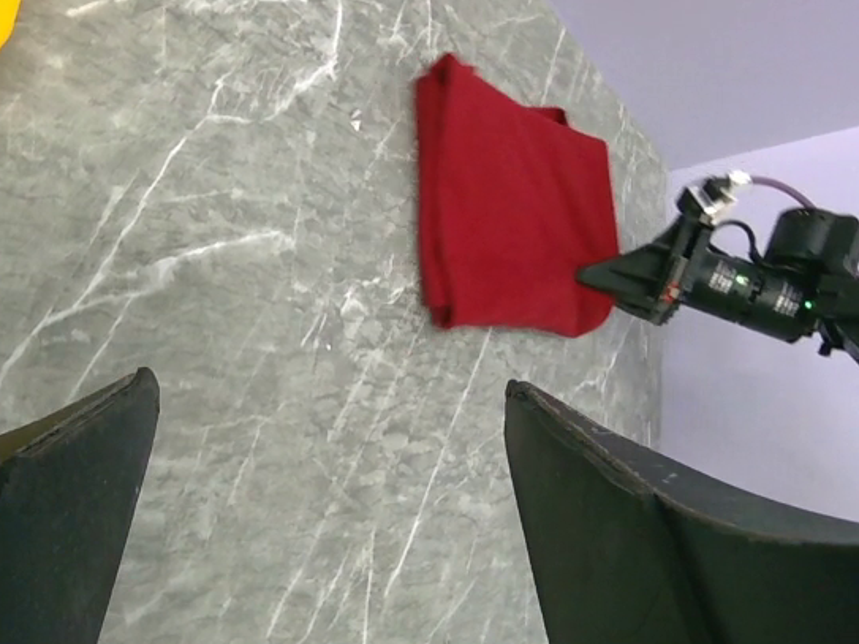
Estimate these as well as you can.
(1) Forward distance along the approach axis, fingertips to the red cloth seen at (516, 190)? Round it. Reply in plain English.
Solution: The approach-axis offset between the TCP and the red cloth seen at (516, 190) is 0.35 m.
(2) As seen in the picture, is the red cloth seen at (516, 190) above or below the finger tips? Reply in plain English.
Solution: In the picture, the red cloth seen at (516, 190) is above the finger tips.
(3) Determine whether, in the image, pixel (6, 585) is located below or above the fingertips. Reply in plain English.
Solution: Pixel (6, 585) appears below the fingertips in the image.
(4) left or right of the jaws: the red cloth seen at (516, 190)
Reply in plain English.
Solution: To reach the red cloth seen at (516, 190), the hand has to go right.
